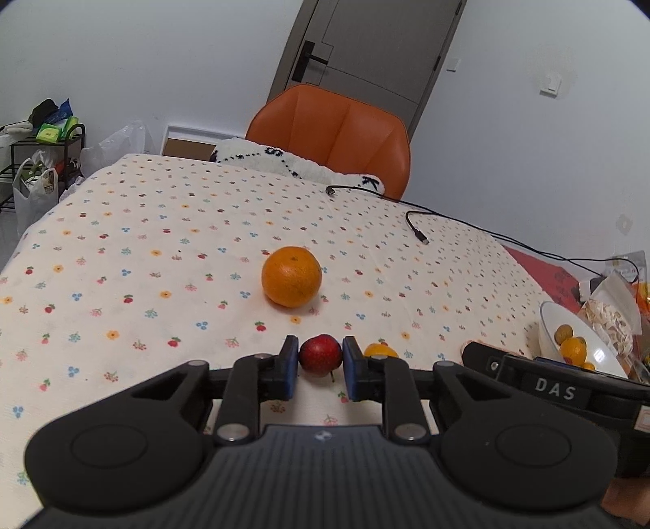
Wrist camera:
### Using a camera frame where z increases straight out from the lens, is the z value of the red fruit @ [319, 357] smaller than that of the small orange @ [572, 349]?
yes

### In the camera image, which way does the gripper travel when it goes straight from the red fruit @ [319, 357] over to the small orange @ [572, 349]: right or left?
right

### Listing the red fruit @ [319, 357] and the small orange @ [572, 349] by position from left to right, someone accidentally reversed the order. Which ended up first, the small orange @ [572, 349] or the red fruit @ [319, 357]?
the small orange

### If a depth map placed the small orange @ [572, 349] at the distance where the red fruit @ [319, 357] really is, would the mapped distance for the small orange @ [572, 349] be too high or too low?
too low

